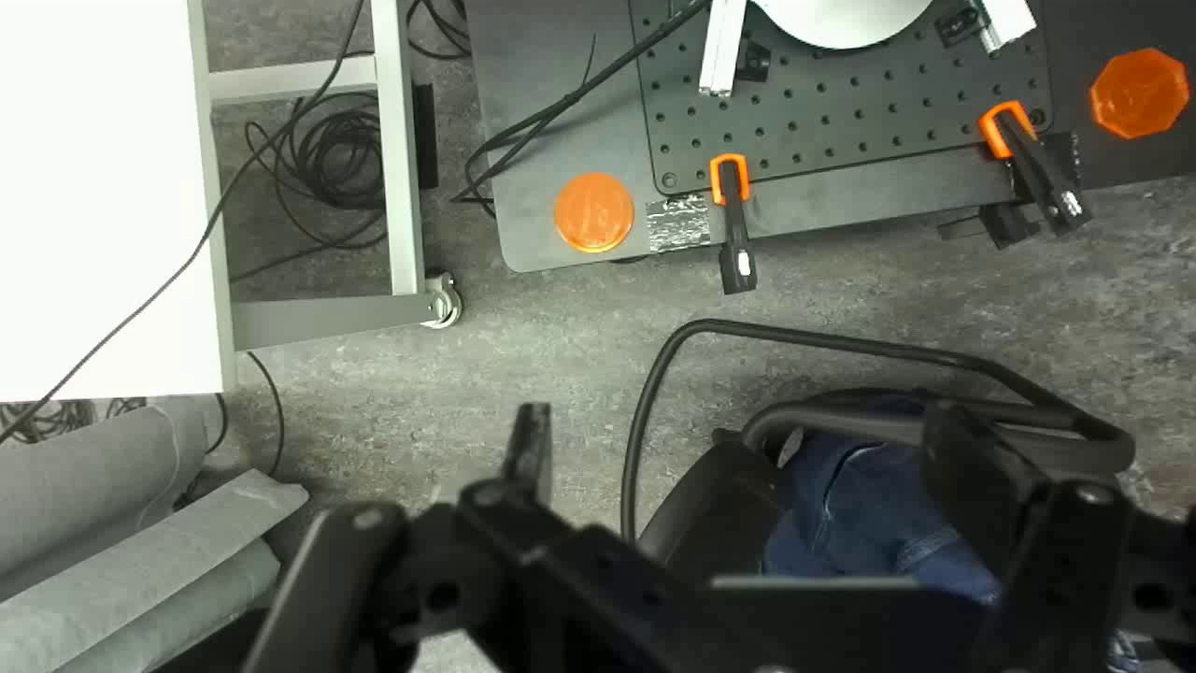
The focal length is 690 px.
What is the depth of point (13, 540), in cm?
96.0
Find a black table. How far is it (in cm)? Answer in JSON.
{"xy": [530, 207], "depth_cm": 62.8}
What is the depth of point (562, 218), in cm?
61.3
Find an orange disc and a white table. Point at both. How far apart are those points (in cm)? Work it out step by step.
Orange disc: pixel (593, 214), depth ≈ 60.9 cm
White table: pixel (111, 207), depth ≈ 63.8 cm
Gap across the image ≈ 44.9 cm
Depth gap = 63.8 - 60.9 = 2.9 cm
Straight-line distance = sqrt(gap across the image^2 + depth gap^2) = sqrt(44.9^2 + 2.9^2) = 45.0 cm
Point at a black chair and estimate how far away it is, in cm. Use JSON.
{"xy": [715, 495], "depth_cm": 44.7}
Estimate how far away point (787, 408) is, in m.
0.665
